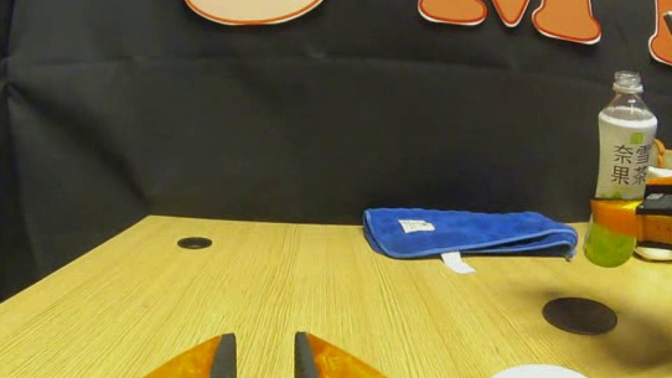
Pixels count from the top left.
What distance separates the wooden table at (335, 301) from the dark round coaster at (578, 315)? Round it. The straight-line distance between the wooden table at (335, 301) and the dark round coaster at (578, 315) is 30 centimeters.
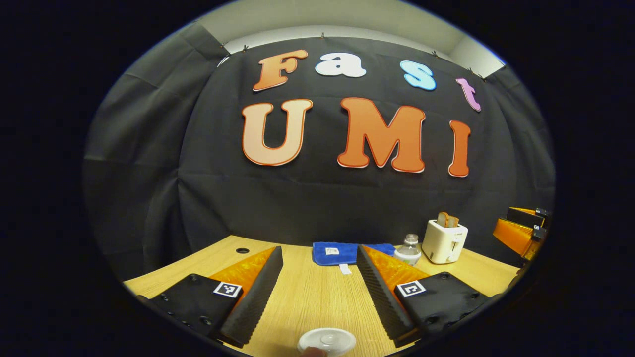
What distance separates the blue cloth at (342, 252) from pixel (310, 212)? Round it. The straight-line distance between the blue cloth at (342, 252) and pixel (310, 212) is 23 centimeters.
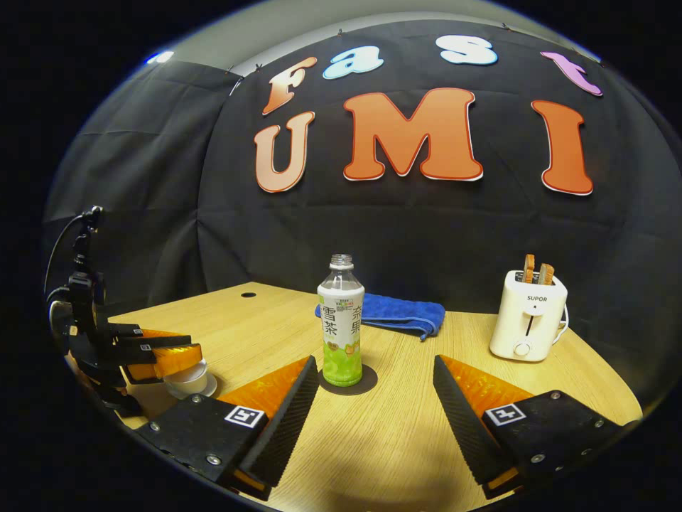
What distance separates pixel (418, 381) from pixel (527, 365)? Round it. The straight-line distance between pixel (418, 381) and pixel (527, 365) is 21 centimeters.
